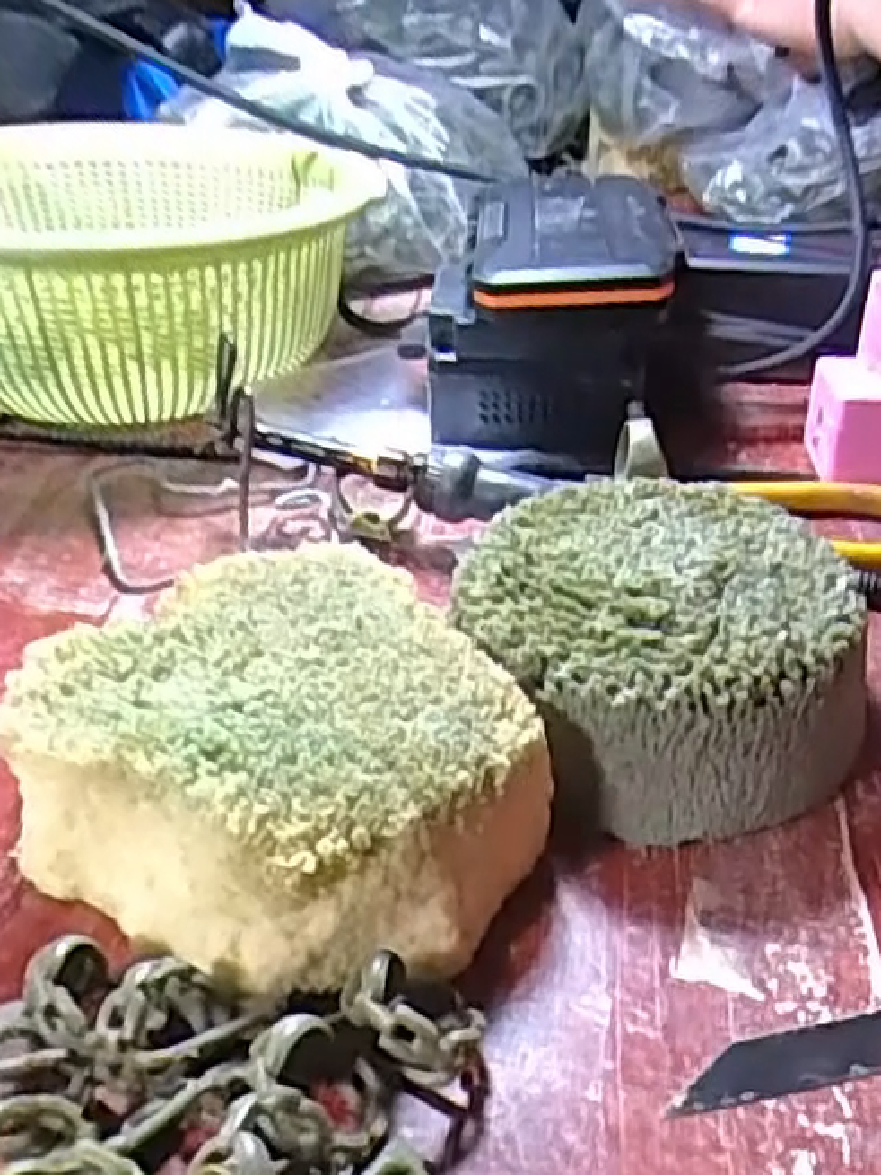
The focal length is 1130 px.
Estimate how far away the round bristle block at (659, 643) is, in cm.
29.1
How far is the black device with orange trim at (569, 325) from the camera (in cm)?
42.7
